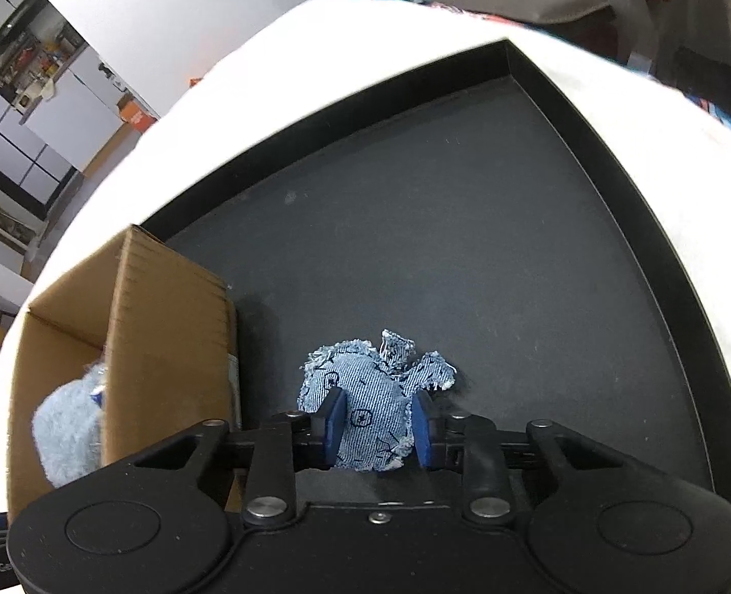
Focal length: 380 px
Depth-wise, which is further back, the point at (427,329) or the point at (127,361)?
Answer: The point at (427,329).
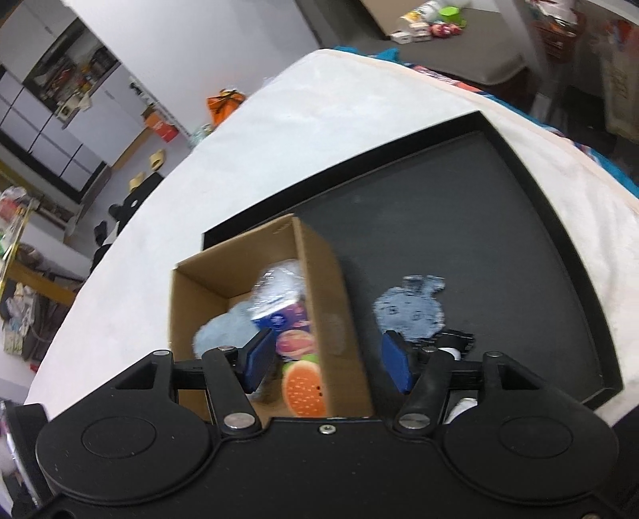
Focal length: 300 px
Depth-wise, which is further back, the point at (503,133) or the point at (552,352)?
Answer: The point at (503,133).
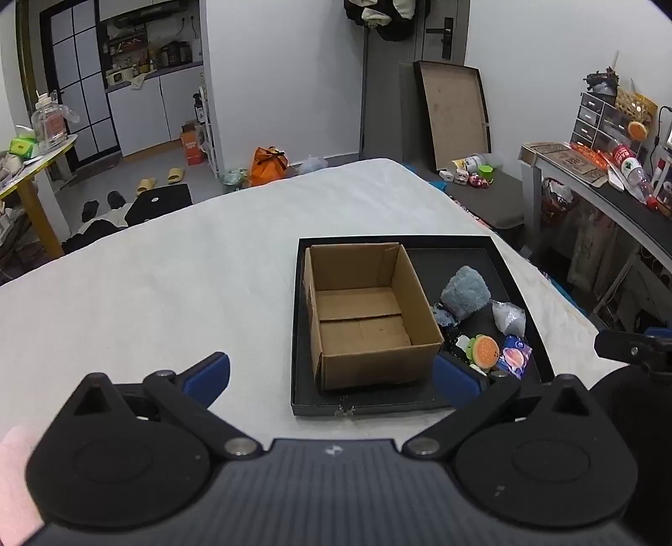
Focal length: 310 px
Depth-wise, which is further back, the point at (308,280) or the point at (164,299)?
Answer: The point at (164,299).
